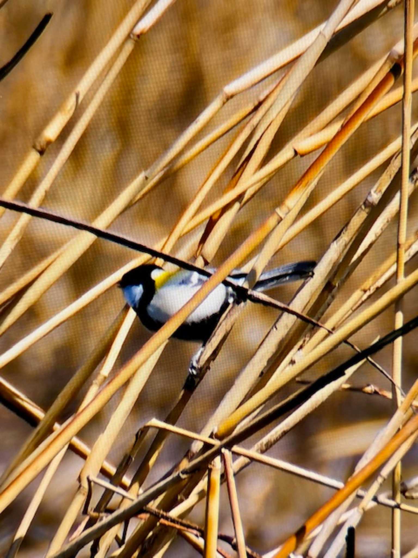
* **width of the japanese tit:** 4.7 cm
